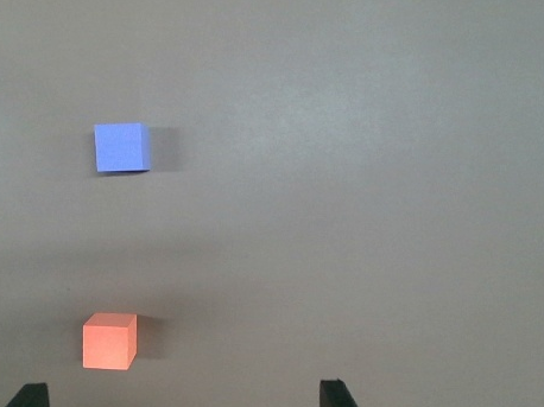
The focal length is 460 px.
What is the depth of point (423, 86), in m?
0.618
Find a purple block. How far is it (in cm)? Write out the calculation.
Location: (121, 148)
Edges: (121, 124), (123, 172)
Span in pixels = sqrt((123 - 121)**2 + (172 - 124)**2) = 48 px
Actual span ~ 6.1 cm
Depth = focal length * actual span / span in pixels = 460 * 6.1 / 48 = 58.5 cm
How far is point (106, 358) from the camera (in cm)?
62.0
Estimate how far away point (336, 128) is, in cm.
63.0
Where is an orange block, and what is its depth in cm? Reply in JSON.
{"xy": [109, 341], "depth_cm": 61.7}
